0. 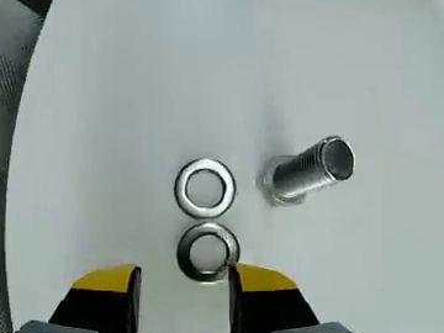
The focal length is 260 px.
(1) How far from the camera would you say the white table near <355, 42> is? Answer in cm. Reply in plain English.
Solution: 20.5 cm or so.
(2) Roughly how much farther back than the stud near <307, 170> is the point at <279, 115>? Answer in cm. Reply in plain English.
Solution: The gap is 6.6 cm.
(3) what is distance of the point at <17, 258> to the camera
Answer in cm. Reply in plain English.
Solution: Approximately 13.0 cm.
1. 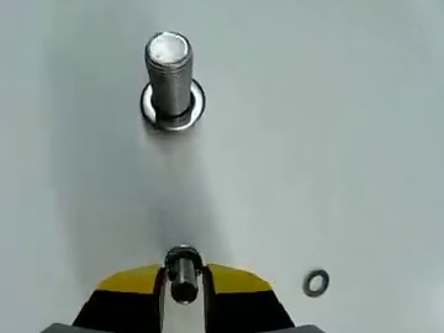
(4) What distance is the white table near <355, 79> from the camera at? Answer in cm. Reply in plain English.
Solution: 19.3 cm from the camera.
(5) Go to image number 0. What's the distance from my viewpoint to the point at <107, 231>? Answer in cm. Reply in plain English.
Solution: Looks like 14.6 cm.
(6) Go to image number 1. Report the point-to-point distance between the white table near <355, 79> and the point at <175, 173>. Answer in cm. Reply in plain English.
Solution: That's roughly 16.7 cm.
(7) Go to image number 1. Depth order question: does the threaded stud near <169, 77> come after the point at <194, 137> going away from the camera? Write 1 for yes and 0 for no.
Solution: 0
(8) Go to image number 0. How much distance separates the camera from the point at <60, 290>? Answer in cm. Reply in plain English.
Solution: Roughly 13.2 cm.
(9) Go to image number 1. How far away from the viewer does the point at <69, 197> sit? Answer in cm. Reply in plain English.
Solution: Approximately 14.1 cm.
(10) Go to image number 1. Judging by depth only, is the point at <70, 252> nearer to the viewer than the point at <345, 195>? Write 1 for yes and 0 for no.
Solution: 1
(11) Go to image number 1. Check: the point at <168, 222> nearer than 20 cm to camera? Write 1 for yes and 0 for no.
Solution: 1
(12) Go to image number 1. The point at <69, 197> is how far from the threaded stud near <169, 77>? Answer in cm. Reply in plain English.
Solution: Estimated: 10.1 cm.
